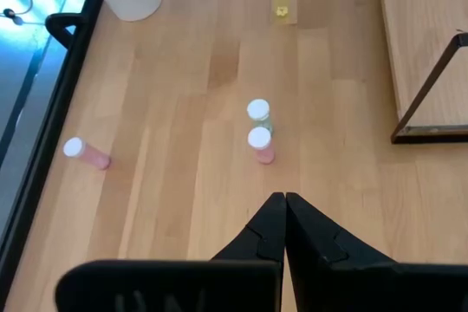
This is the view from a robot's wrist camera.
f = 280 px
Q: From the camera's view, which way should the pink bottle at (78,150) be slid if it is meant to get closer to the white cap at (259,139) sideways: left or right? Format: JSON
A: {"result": "right"}
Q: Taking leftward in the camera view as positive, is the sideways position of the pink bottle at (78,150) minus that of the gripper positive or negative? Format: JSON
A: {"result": "positive"}
